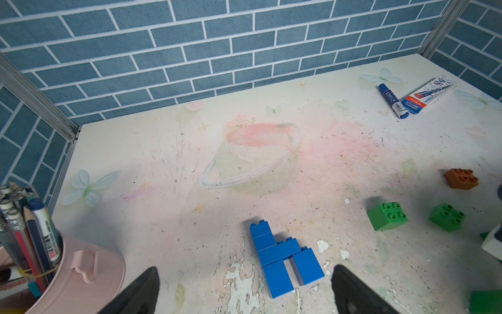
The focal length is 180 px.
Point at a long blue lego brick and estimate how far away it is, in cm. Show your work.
Position in the image: (279, 284)
Endpoints: (267, 283), (288, 274)
Apparent size = sqrt((288 - 267)^2 + (283 - 274)^2) = 23 px
Physical size: about 3.2 cm
Depth = focal length * physical size / apparent size = 180 * 3.2 / 23 = 25.0 cm
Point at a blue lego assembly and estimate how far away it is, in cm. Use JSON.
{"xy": [306, 265], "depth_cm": 25.6}
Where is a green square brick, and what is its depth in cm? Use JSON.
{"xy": [387, 217], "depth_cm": 27.8}
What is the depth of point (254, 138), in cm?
42.8
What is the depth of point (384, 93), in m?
0.481
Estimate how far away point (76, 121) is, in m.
0.506
